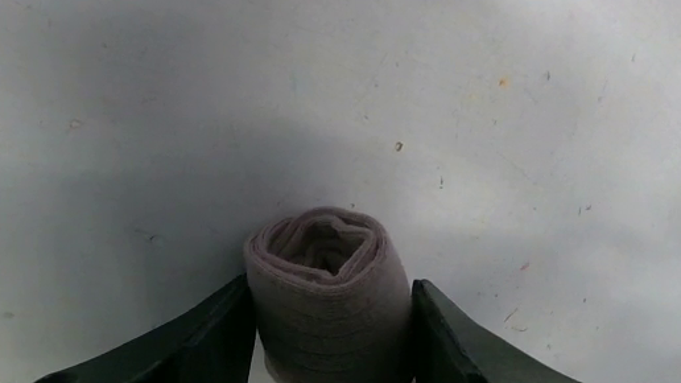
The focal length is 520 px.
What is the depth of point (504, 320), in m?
0.24
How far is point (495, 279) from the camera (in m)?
0.22
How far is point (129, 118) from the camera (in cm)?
11.4
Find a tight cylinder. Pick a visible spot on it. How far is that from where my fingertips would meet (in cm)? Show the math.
Where the fingertips would meet: pixel (332, 288), depth: about 14.9 cm
Tight cylinder: pixel (327, 316), depth: about 12.5 cm
Forward = object depth - fingertip depth = 12.5 - 14.9 = -2.4 cm
Right of the fingertips: about 0.0 cm
Down from the fingertips: about 0.4 cm
Straight-line distance = sqrt(forward^2 + right^2 + down^2) = sqrt((-2.4)^2 + 0.0^2 + 0.4^2) = 2.4 cm
